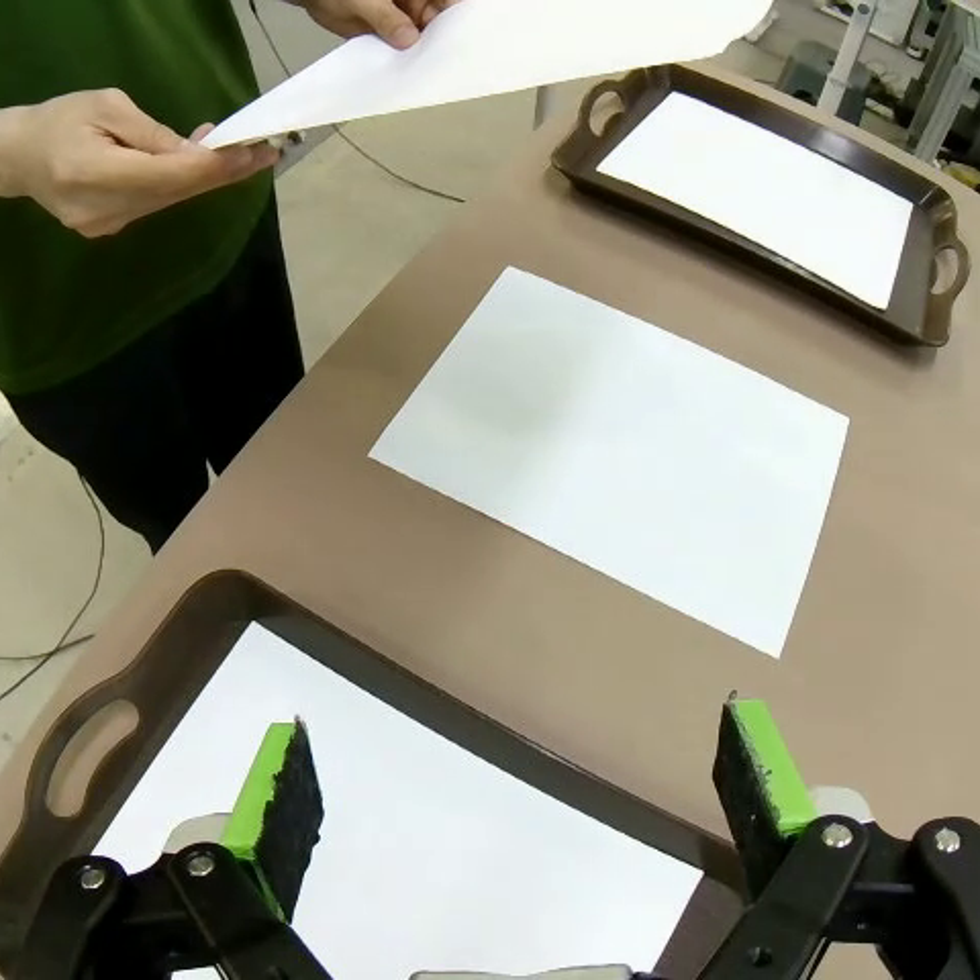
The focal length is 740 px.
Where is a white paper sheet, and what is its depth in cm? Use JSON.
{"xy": [607, 437], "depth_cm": 50.1}
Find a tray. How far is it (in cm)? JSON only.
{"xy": [915, 317], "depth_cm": 57.8}
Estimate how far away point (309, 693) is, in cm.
40.2
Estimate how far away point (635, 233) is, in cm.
60.5
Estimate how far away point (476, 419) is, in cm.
50.2
